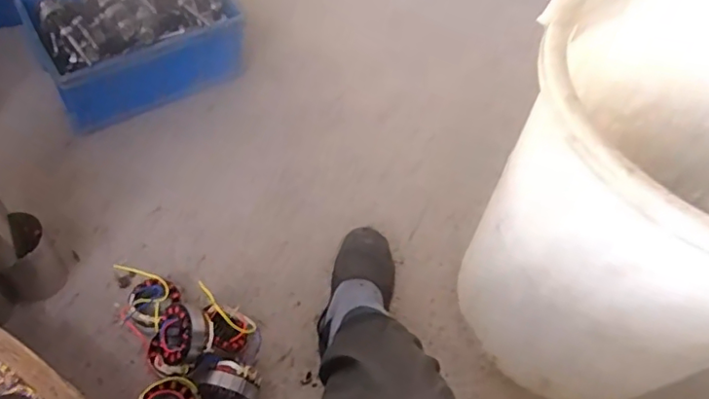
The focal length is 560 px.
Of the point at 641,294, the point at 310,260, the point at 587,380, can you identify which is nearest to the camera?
the point at 641,294

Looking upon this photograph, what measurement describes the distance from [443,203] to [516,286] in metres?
0.380

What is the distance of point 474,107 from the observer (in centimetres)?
125.7

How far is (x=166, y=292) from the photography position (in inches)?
33.40

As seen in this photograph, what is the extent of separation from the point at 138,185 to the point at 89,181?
9.8 cm

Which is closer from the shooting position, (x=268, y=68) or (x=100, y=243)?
(x=100, y=243)

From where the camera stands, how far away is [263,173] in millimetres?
1047

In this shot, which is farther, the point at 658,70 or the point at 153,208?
the point at 153,208

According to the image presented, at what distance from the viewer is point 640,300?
0.590 meters

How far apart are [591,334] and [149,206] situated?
2.364ft

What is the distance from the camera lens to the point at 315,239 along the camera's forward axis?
974 millimetres

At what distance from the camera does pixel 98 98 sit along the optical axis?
104.9cm

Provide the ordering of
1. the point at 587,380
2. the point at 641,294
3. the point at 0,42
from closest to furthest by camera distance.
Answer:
the point at 641,294 < the point at 587,380 < the point at 0,42

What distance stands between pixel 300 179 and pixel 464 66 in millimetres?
533

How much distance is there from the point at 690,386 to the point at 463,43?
86.9cm

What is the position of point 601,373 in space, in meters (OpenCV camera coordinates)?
(0.296, 0.216, 0.727)

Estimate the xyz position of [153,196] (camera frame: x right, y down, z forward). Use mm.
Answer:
(-373, -6, 980)

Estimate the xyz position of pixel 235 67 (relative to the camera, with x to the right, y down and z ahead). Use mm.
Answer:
(-269, -288, 1217)

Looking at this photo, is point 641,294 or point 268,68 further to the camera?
point 268,68

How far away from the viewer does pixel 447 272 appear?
3.240 ft

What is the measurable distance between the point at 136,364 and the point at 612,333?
0.633 m

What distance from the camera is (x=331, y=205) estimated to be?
1021 millimetres

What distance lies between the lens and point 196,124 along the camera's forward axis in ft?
3.684
